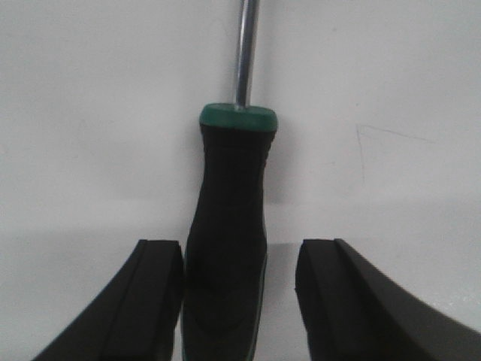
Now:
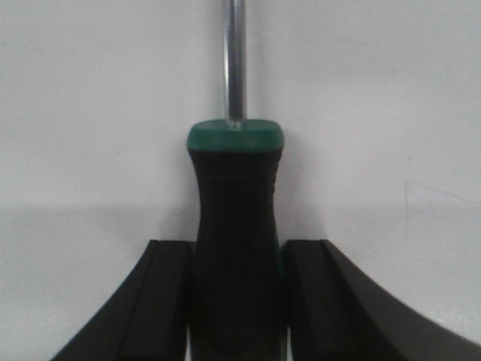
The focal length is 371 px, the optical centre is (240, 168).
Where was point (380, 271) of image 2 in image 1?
[350, 209]
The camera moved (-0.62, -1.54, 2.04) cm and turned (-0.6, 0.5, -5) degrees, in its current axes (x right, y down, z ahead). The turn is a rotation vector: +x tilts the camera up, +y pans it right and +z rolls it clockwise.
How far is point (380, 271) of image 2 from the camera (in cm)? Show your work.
Match in image 1: (350, 209)
Lens distortion: small
Corrected for the turn = (350, 209) rotated by (0.6, -0.5, 5) degrees = (343, 214)
Disparity in y = 214 - 271 = -57 px
Pixels from centre = 214 - 168 = 46 px
Depth = (focal length * move down - pixels from centre * move ahead) / disparity = (371 * (-1.54) - 46 * 2.04) / (-57) = (-571.34 - 93.84) / (-57) = -665.18 / (-57) = 11.7 cm
